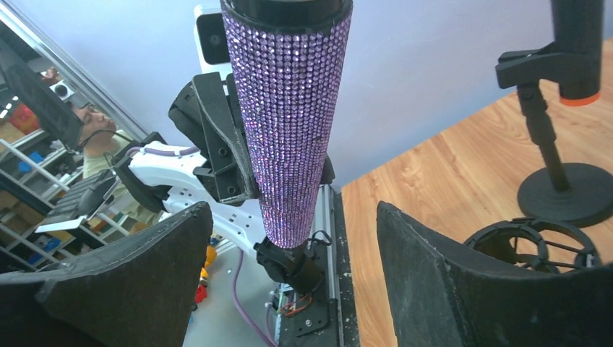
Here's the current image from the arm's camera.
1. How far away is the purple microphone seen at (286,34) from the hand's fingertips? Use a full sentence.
From the end effector fingertips to the purple microphone seen at (286,34) it is 8.5 centimeters.
